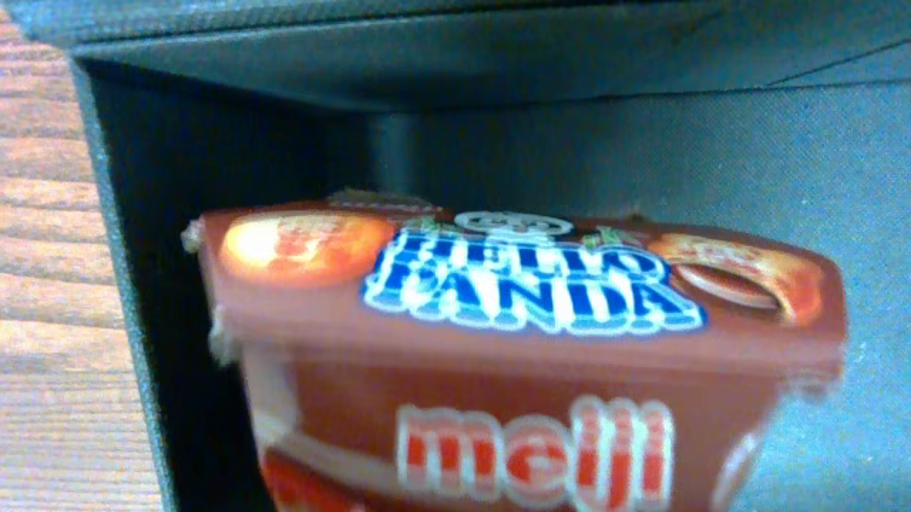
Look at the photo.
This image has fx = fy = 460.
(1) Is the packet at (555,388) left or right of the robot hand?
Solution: For the packet at (555,388), it's right.
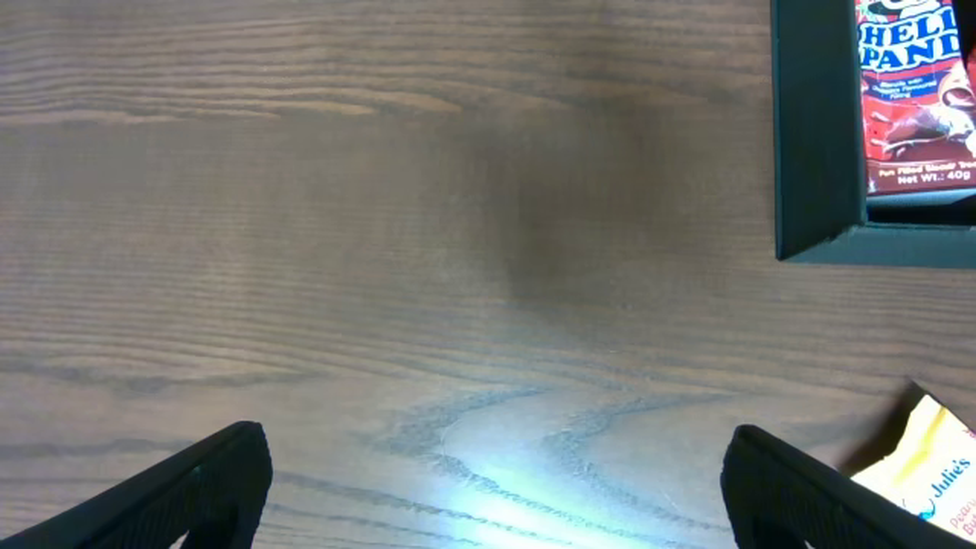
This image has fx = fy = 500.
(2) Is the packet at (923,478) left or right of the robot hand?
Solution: For the packet at (923,478), it's right.
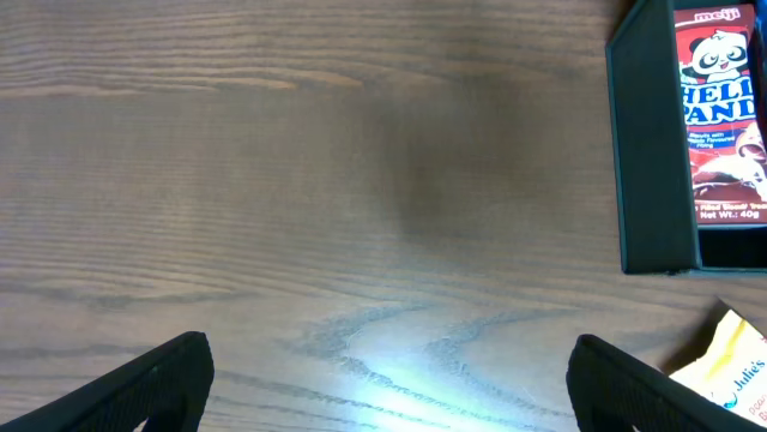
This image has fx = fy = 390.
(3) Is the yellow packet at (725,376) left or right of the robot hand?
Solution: For the yellow packet at (725,376), it's right.
